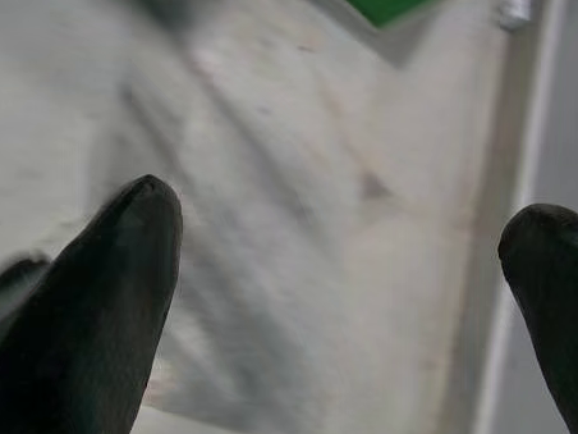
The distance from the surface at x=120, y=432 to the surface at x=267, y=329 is 622 millimeters.
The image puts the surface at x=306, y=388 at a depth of 708 millimeters.
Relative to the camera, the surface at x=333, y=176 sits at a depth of 694 millimeters.
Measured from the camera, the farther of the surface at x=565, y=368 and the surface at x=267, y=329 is the surface at x=267, y=329.
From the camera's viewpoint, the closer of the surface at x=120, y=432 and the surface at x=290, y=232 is the surface at x=120, y=432.
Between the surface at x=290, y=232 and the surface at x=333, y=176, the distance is 94 millimeters.
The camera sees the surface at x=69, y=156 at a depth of 618 millimeters.
